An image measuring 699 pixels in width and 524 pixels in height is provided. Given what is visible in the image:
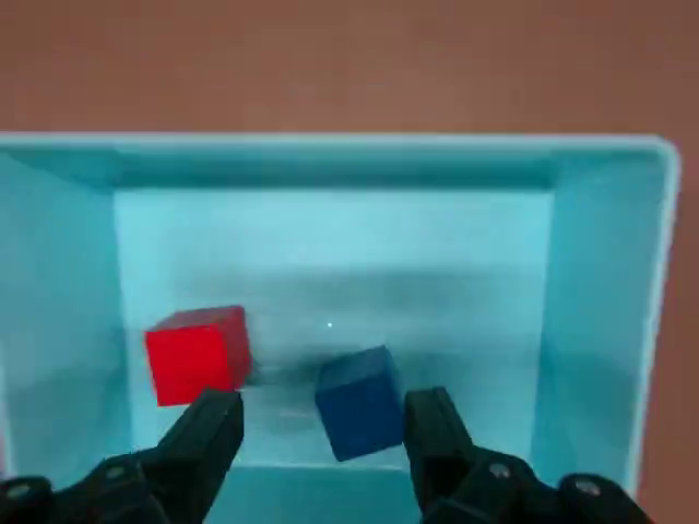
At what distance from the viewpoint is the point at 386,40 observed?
0.880 feet

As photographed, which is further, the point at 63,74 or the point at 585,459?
the point at 63,74

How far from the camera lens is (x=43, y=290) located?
0.757 ft

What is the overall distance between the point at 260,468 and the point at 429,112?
0.927 ft

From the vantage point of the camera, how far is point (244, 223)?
0.288 meters

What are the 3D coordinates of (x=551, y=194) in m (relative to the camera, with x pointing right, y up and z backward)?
(0.132, 0.048, -0.281)

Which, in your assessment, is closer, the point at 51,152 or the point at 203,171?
the point at 51,152

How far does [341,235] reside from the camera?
0.288 m

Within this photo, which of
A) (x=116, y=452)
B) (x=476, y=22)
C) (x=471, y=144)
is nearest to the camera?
(x=471, y=144)

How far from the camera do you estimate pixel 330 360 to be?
0.302 metres

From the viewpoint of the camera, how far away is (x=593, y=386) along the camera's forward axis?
23.3cm

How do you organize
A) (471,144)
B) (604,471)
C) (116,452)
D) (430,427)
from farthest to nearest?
(116,452) → (604,471) → (471,144) → (430,427)

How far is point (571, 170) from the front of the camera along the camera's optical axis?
244mm

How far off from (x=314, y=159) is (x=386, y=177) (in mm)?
69

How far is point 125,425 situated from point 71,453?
0.170 ft

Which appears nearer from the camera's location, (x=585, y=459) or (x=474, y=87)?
(x=585, y=459)

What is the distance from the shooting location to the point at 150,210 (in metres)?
0.288

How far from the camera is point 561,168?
24.2 centimetres

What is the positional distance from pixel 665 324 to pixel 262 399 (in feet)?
0.960

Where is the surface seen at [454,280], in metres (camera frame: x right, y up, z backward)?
(0.070, -0.009, -0.291)

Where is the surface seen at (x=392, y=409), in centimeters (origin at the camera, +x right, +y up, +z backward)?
(2.3, -8.5, -24.9)

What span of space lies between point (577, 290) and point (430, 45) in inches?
7.03

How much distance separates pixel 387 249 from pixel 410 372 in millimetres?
91
